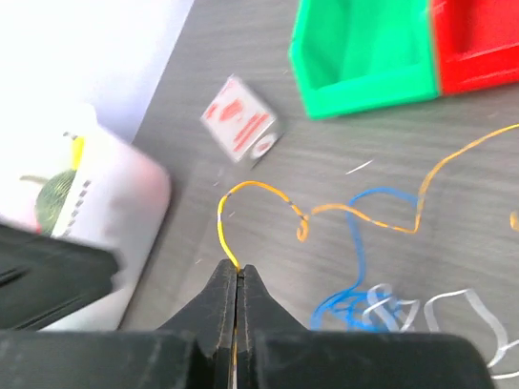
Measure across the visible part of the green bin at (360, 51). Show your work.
True size ≈ 12.0 cm
Edge pixels: (291, 61), (431, 45)
Size in pixels = √((431 − 291)² + (61 − 45)²) = 141 px
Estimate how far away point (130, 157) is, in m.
0.47
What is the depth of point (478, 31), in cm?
31.7
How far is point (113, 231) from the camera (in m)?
0.45
